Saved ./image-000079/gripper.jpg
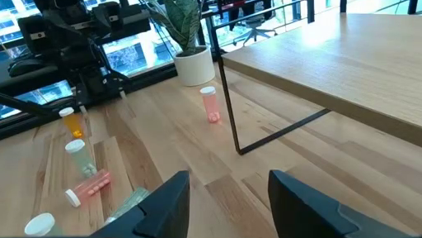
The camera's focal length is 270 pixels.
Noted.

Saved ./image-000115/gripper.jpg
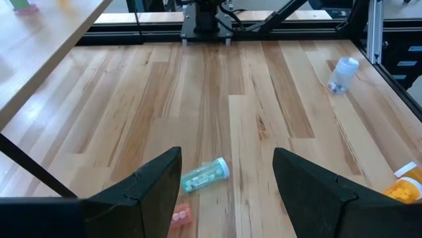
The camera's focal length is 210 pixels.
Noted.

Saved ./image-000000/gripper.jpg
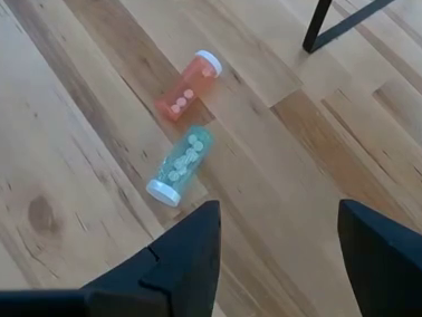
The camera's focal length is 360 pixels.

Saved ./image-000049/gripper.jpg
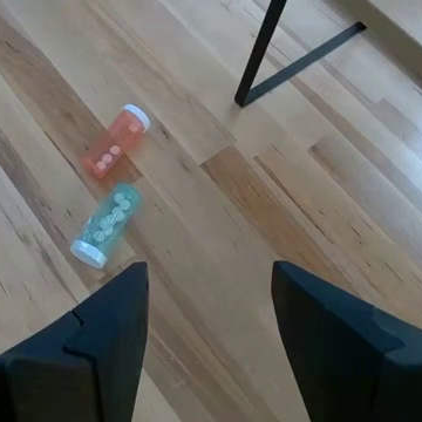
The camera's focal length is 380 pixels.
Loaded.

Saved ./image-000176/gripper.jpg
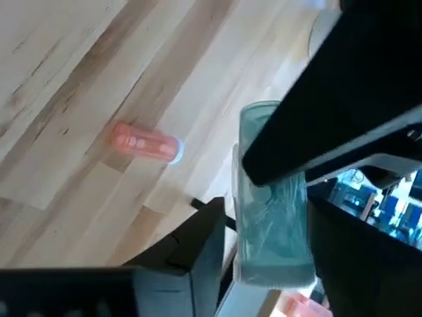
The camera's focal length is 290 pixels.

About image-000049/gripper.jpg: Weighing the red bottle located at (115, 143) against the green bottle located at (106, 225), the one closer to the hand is the green bottle.
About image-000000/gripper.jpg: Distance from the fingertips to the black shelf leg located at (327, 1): 24 centimeters.
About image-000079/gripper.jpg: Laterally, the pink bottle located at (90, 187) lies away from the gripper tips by 18 centimeters to the left.
